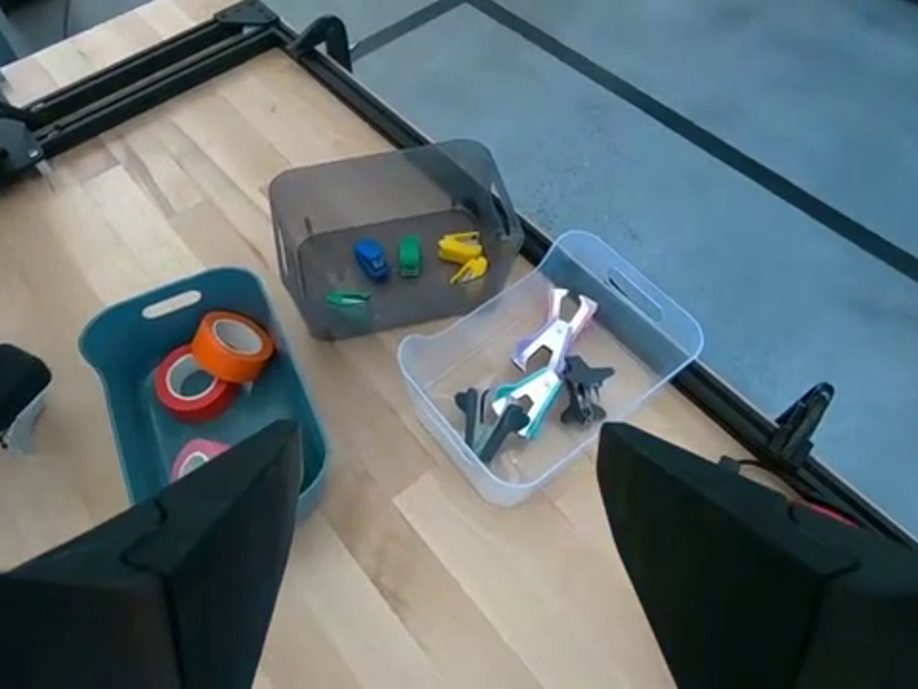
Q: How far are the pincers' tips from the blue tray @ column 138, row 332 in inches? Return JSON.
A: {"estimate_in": 17.6}
